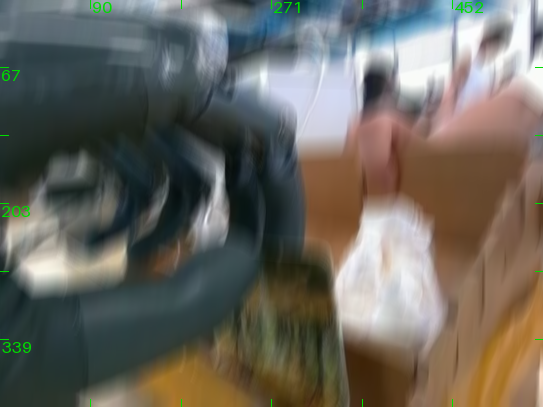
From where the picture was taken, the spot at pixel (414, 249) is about 16 centimeters away.
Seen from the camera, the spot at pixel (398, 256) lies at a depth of 16 centimeters.
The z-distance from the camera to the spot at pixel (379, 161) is 22 centimeters.
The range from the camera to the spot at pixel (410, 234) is 16 centimeters.
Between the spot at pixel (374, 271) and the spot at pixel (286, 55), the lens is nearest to the spot at pixel (374, 271).
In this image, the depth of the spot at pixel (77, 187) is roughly 50 centimeters.
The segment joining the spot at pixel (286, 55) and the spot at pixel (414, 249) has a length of 42 centimeters.
